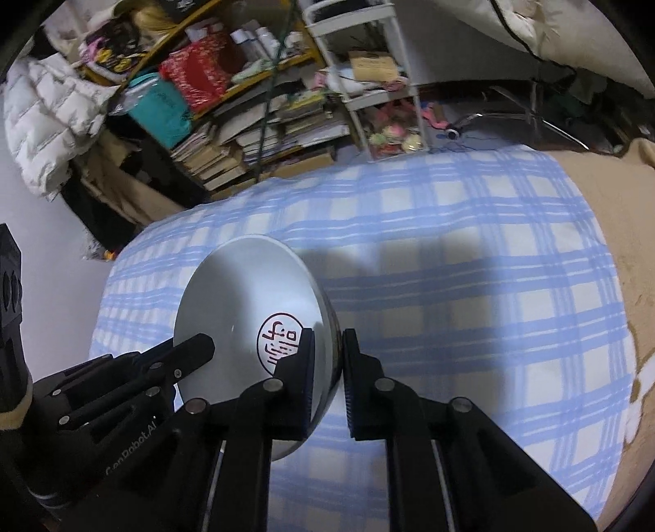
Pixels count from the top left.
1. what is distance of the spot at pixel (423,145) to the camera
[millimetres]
677 millimetres
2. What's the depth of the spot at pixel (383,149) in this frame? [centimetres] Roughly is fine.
73 centimetres
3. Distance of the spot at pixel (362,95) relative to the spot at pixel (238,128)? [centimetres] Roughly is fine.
48 centimetres
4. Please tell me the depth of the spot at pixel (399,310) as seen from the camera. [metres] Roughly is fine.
0.17 metres
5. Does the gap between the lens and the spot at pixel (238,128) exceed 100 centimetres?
No
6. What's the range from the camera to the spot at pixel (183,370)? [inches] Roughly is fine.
5 inches
